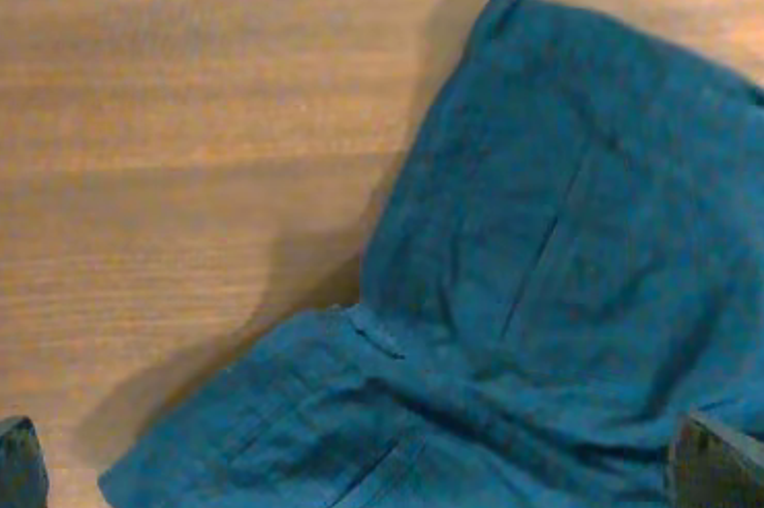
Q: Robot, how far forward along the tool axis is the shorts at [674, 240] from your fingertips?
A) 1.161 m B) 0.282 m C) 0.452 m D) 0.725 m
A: B
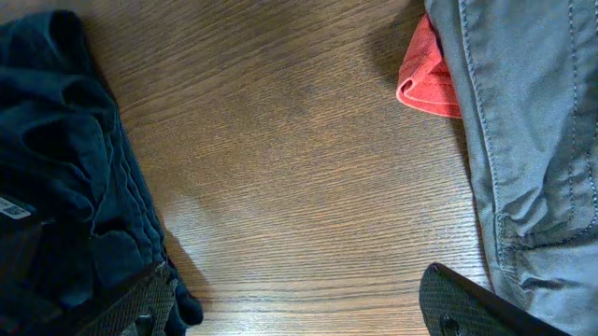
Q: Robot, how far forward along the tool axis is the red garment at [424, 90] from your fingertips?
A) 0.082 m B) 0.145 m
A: A
